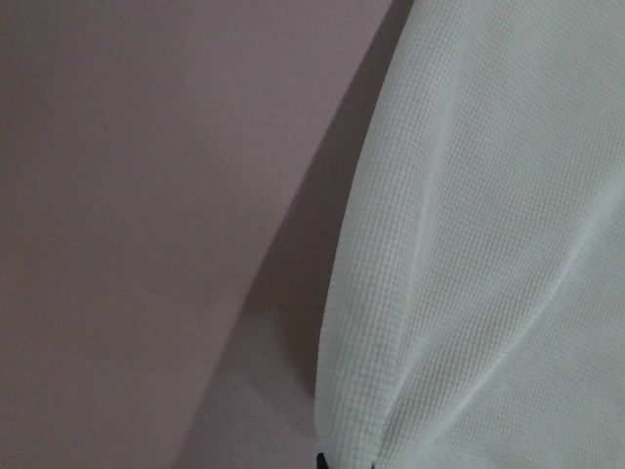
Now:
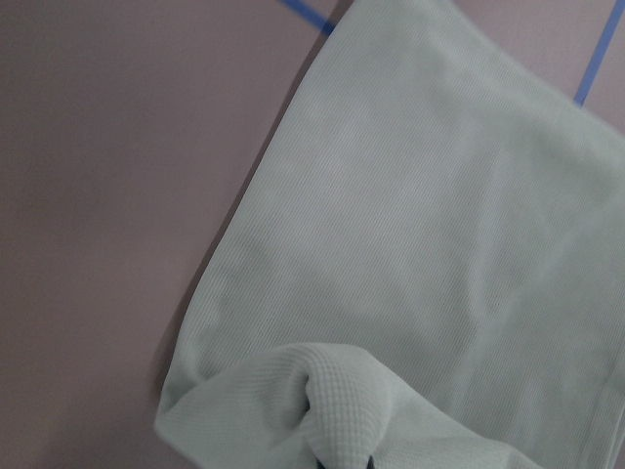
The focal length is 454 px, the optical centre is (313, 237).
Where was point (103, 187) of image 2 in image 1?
out of view
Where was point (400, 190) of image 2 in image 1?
out of view
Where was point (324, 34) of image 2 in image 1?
out of view
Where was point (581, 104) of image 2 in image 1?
out of view
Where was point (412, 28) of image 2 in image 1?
out of view
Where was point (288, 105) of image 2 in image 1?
out of view
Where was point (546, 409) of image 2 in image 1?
out of view
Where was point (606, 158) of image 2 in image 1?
out of view
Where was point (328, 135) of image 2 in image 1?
out of view
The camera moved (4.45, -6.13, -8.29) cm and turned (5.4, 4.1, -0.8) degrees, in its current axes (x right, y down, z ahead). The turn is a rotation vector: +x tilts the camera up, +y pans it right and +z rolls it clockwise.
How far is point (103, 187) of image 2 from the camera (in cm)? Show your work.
Same point in image 1: out of view, so can't triangulate
Depth by eye ≈ 26.6 cm
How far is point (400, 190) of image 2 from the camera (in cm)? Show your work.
Same point in image 1: out of view, so can't triangulate
Depth by eye ≈ 31.2 cm
